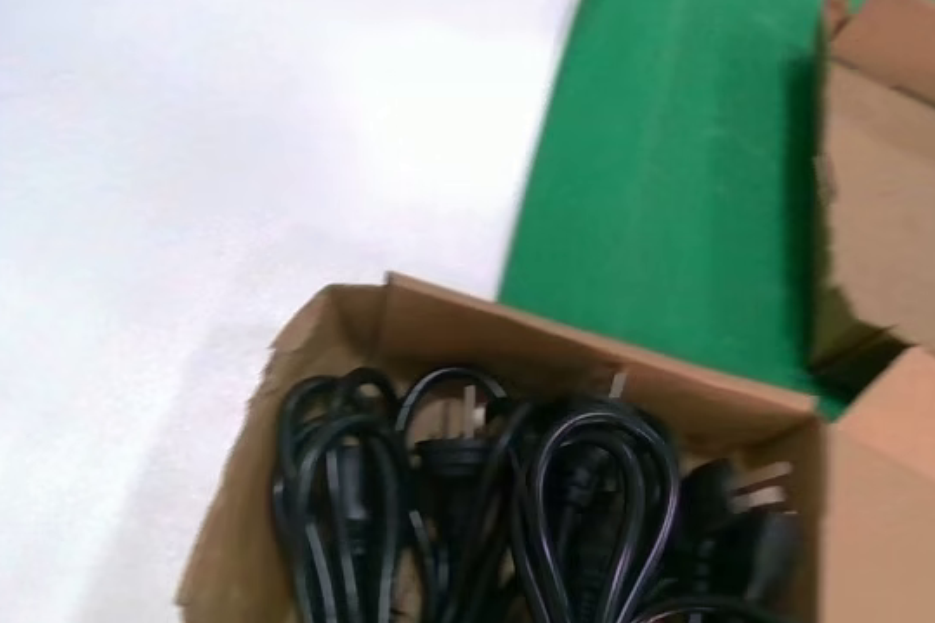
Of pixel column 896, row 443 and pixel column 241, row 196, pixel column 896, row 443 is higher.
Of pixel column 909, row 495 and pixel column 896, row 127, pixel column 909, row 495 is higher.
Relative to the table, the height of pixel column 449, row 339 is 0.038 meters.
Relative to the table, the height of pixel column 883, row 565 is 0.046 meters.
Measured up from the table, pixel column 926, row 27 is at 0.043 meters.
